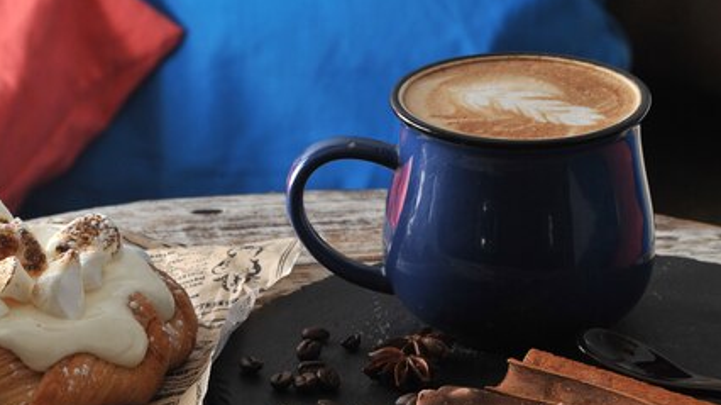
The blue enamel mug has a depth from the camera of 656 millimeters.
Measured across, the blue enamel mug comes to 109 millimeters.
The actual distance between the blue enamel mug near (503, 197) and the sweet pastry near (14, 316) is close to 151 millimeters.
